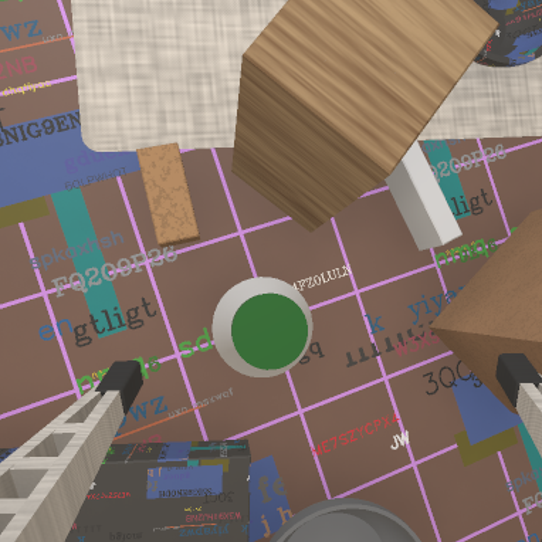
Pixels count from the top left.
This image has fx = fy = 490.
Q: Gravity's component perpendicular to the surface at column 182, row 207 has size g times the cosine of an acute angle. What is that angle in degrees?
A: About 1 degree.
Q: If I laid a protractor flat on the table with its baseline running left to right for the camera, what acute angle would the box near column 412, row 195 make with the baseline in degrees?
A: About 63 degrees.
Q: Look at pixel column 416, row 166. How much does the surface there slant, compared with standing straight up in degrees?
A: About 89 degrees.
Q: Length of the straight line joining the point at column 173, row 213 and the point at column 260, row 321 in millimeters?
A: About 108 mm.
